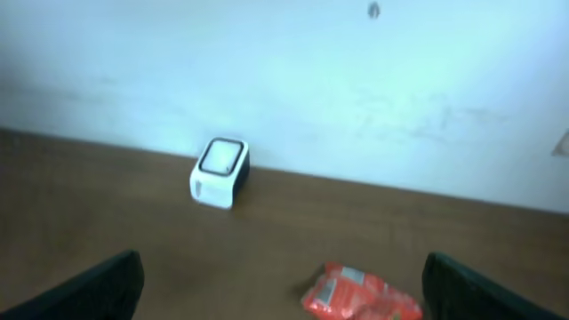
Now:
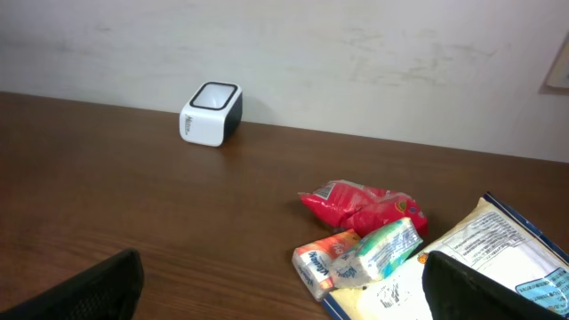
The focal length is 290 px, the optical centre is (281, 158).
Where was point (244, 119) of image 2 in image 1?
[252, 166]
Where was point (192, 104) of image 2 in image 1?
[201, 168]
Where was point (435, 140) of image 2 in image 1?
[441, 188]
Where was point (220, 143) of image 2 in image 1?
[229, 206]
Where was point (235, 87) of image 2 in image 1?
[241, 145]
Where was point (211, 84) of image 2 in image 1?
[218, 140]
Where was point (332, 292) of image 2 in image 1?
out of view
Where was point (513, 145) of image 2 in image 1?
[520, 196]
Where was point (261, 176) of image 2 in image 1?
[270, 248]
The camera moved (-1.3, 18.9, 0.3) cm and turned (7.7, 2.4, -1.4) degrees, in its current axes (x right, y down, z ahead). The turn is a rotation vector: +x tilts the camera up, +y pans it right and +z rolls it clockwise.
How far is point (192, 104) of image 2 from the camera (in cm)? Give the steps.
Same point in image 1: (201, 168)
Lens distortion: small
Without the rotation = (201, 168) rotated by (-7.7, -2.4, 1.4) degrees = (186, 206)
Parallax in y = 206 - 104 = 102 px
Pixels from centre = 206 - 158 = 48 px
Depth = (focal length * move down - pixels from centre * move ahead) / parallax = (290 * 18.9 - 48 * 0.3) / 102 = (5481 - 14.4) / 102 = 5466.6 / 102 = 53.6 cm
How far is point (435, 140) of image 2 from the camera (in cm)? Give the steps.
Same point in image 1: (441, 188)
Lens distortion: small
Without the rotation = (441, 188) rotated by (-7.7, -2.4, 1.4) degrees = (428, 231)
Parallax in y = 231 - 140 = 91 px
Pixels from centre = 231 - 158 = 73 px
Depth = (focal length * move down - pixels from centre * move ahead) / parallax = (290 * 18.9 - 73 * 0.3) / 91 = (5481 - 21.9) / 91 = 5459.1 / 91 = 60.0 cm
